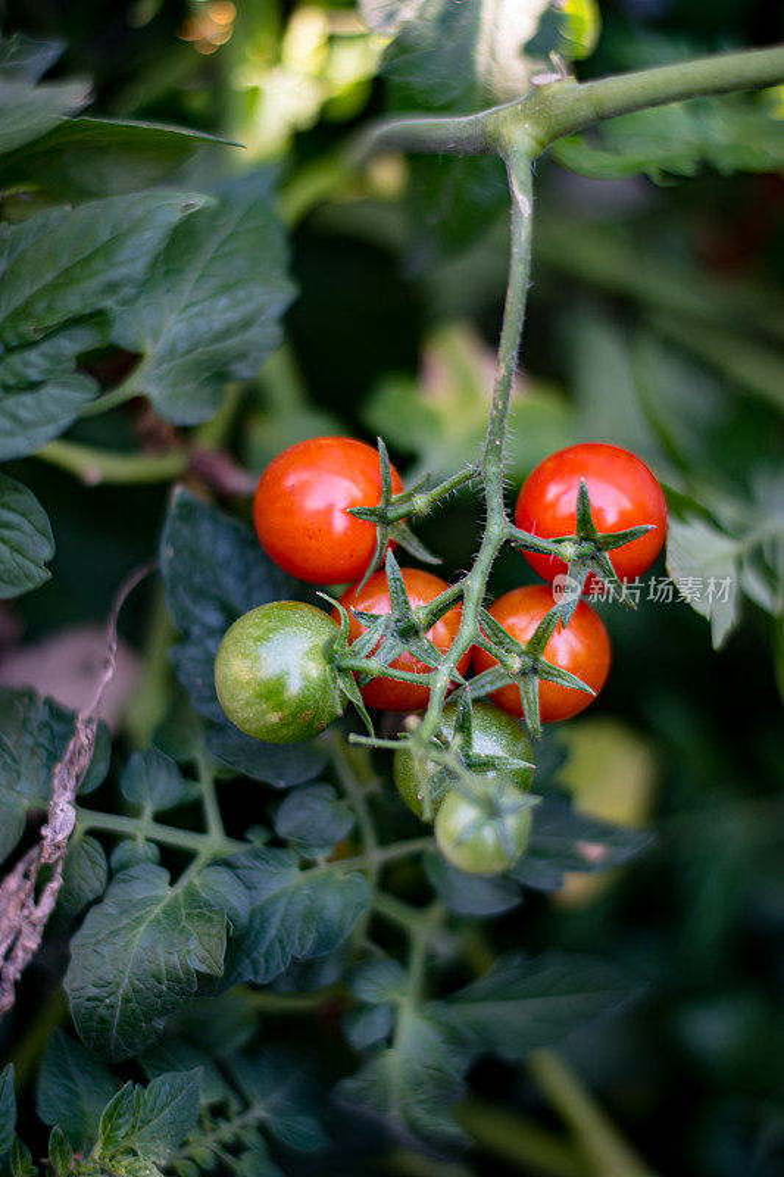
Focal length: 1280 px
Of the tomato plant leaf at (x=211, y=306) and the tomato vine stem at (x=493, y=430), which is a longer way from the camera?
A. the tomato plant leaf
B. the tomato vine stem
A
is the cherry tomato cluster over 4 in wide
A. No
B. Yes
A
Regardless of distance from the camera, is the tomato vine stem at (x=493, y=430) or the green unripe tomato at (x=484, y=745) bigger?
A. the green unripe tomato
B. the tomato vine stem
B
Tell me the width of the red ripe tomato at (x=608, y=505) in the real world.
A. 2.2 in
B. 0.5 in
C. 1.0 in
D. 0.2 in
C
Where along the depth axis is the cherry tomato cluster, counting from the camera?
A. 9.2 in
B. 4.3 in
A
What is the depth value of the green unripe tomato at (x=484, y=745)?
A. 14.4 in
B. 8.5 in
B
